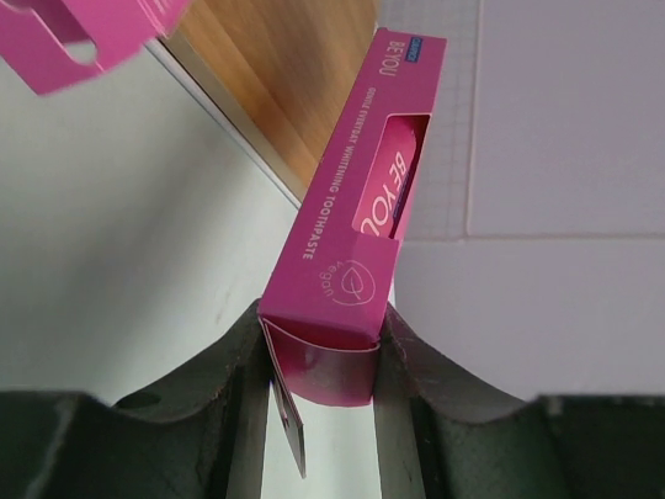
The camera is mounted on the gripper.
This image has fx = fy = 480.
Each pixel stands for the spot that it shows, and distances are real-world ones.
* **straight-line distance the spot at (123, 210) to the spot at (10, 31):** 62 mm
* **the spot at (264, 276) depth:** 216 mm
* **estimated depth of the spot at (144, 95):** 146 mm
